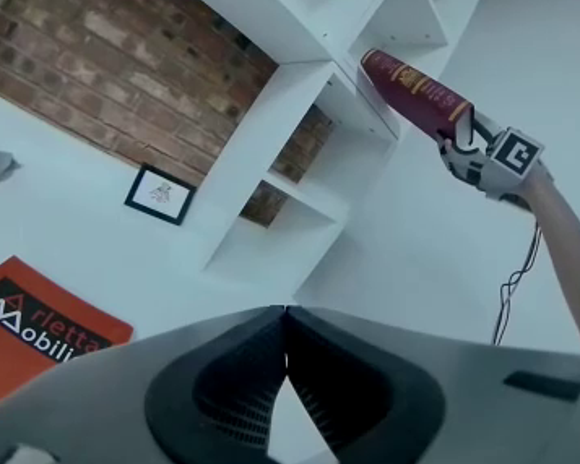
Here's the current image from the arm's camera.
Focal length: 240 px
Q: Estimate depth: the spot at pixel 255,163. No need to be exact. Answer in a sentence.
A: The range from the camera to the spot at pixel 255,163 is 45 cm.
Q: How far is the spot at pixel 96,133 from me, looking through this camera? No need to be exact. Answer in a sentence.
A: The distance from the camera to the spot at pixel 96,133 is 49 cm.
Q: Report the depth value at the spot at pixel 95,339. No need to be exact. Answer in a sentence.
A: Judging by eye, the spot at pixel 95,339 is 21 cm from the camera.
